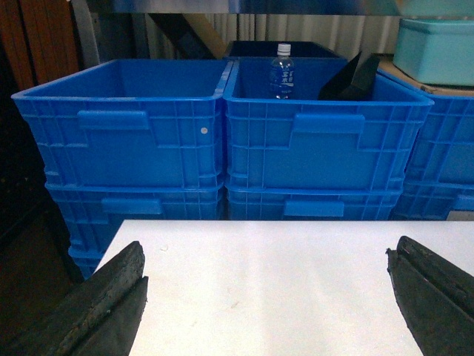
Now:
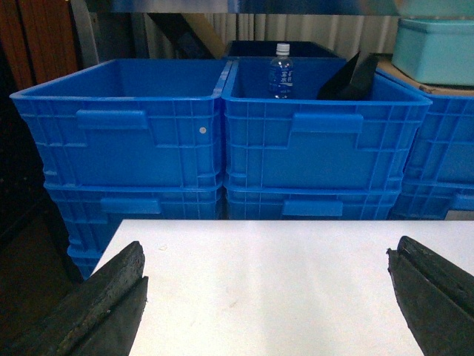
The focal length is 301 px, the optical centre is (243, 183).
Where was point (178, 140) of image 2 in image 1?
[180, 140]
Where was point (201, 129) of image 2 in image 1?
[203, 129]
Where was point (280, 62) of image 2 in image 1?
[281, 62]
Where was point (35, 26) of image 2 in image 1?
[36, 26]
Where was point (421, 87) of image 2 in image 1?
[422, 88]
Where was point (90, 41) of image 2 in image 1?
[91, 42]
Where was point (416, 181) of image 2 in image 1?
[417, 181]
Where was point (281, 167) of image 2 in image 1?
[282, 167]
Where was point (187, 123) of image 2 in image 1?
[188, 123]
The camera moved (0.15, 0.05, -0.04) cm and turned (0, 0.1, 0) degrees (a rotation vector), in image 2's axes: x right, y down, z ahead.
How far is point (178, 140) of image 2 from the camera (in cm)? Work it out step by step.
In image 1: (180, 140)
Lens distortion: small
With the camera's turn undone = (180, 140) rotated by (0, -0.1, 0) degrees = (179, 140)
Parallax in x = 179 − 178 = 1 px, too small to triangulate
Depth by eye ≈ 46.3 cm
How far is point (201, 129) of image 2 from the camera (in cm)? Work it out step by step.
In image 1: (203, 129)
Lens distortion: small
With the camera's turn undone = (203, 129) rotated by (0, -0.1, 0) degrees = (202, 129)
Parallax in x = 202 − 201 = 1 px, too small to triangulate
Depth by eye ≈ 45.8 cm
